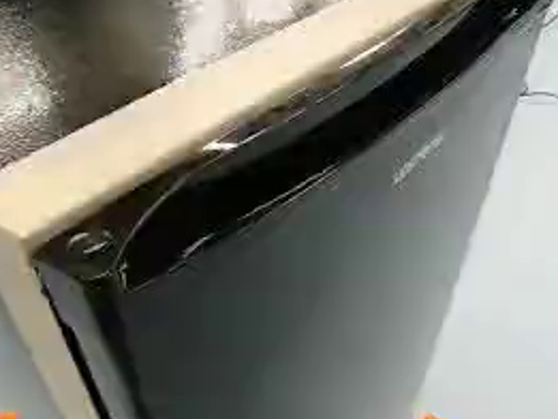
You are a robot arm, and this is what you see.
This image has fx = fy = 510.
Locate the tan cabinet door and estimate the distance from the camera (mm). This image doesn't seem to have a tan cabinet door in it.
Point to the pale strip. [217, 99]
How big is the depth gap between the spot at pixel [539, 353] and the door at [319, 317]? Answer in a sentence. My estimate is 826 millimeters.
